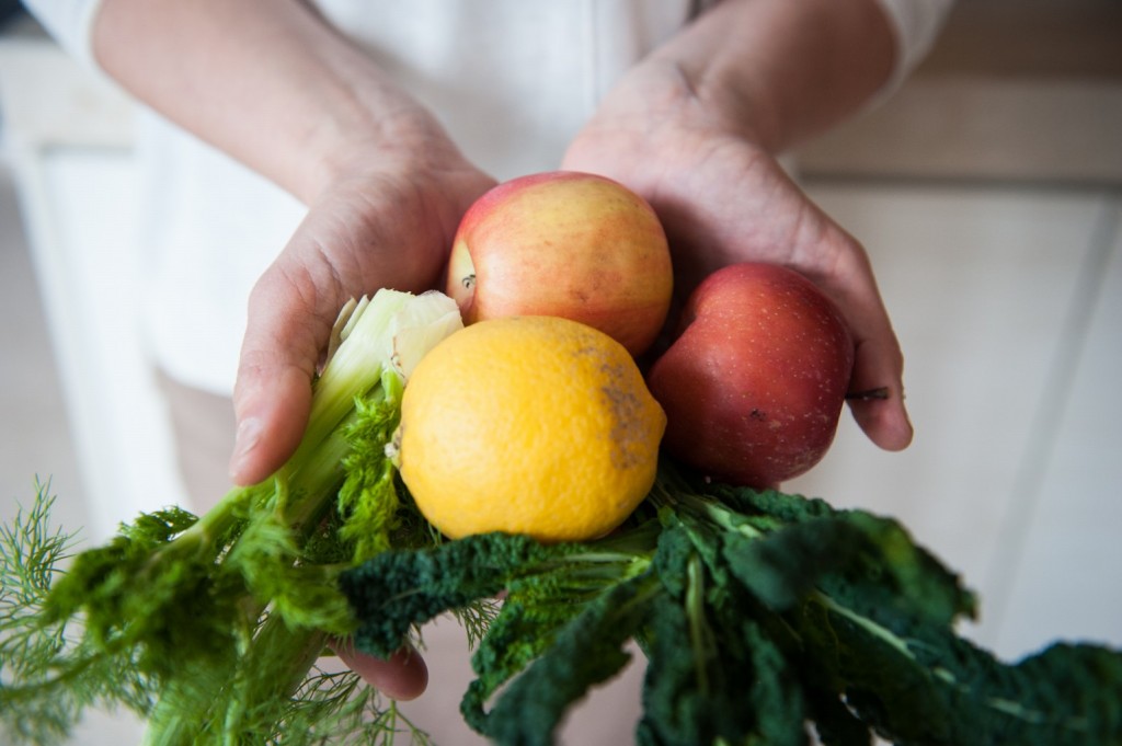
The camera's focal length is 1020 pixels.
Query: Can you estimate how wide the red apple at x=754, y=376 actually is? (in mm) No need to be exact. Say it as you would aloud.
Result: Seventy-seven millimetres
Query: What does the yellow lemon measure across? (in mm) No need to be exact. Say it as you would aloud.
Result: Sixty-four millimetres
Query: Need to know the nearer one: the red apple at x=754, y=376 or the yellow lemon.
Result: The yellow lemon
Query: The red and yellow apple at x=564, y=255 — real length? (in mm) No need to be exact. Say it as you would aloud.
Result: Seventy-eight millimetres
